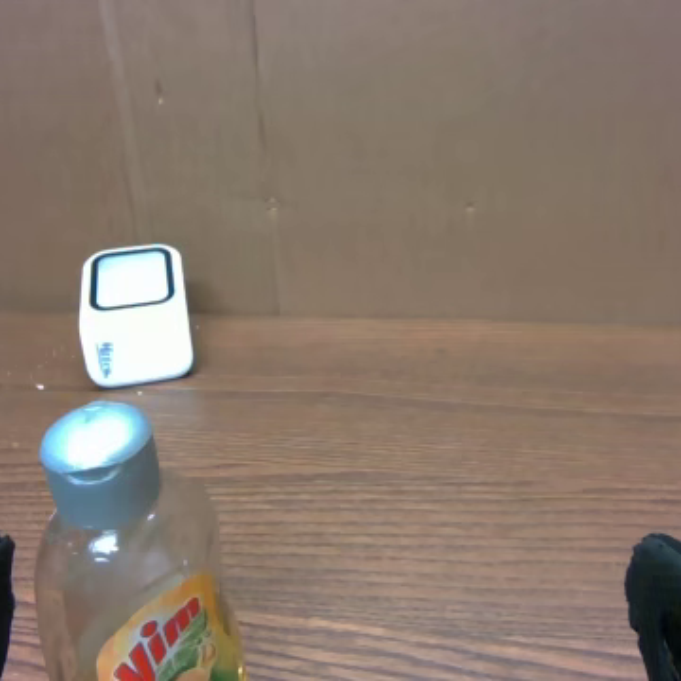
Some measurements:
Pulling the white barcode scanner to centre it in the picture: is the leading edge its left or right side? right
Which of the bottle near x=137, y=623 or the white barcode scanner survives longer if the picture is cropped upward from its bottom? the white barcode scanner
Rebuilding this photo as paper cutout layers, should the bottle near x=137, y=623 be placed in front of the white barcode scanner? yes
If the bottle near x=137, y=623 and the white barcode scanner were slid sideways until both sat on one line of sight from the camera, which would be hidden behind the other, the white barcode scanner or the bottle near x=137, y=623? the white barcode scanner
